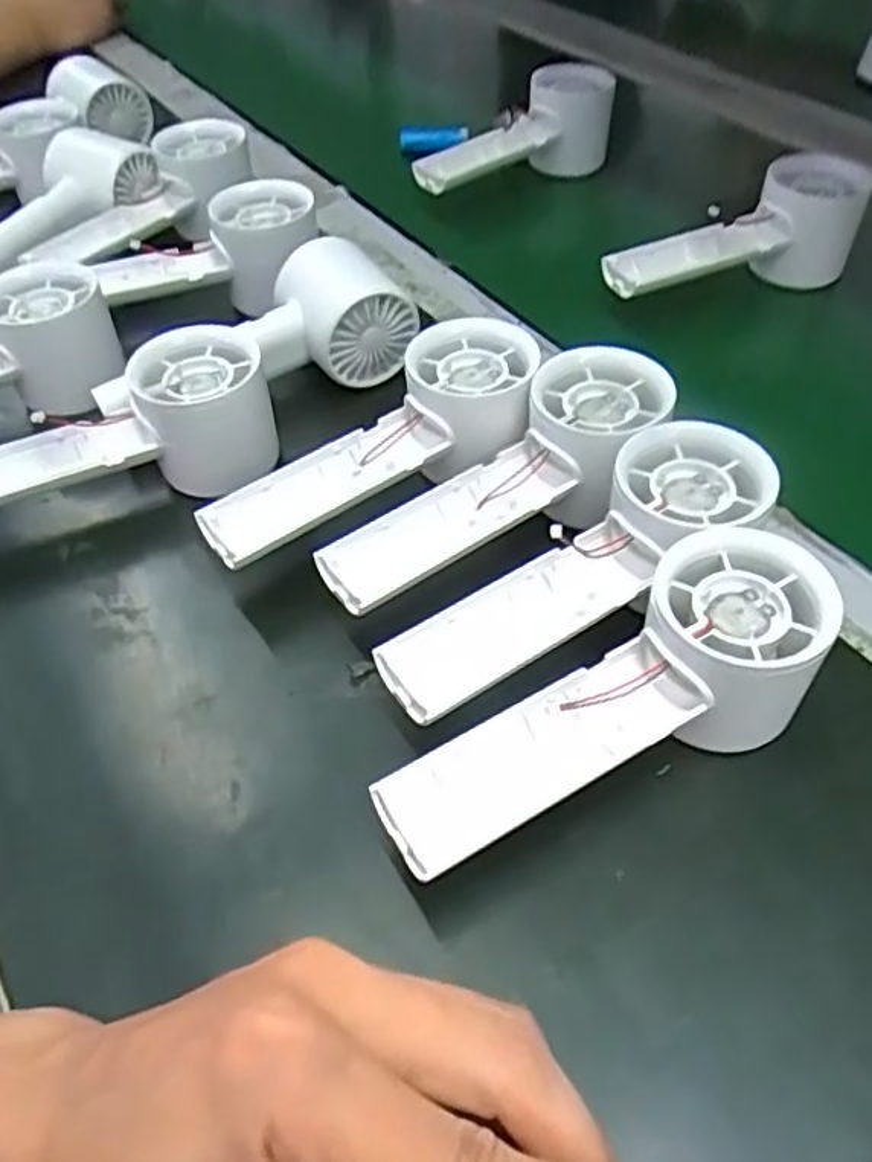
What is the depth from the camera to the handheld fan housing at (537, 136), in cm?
58.5
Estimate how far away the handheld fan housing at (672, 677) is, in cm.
27.7
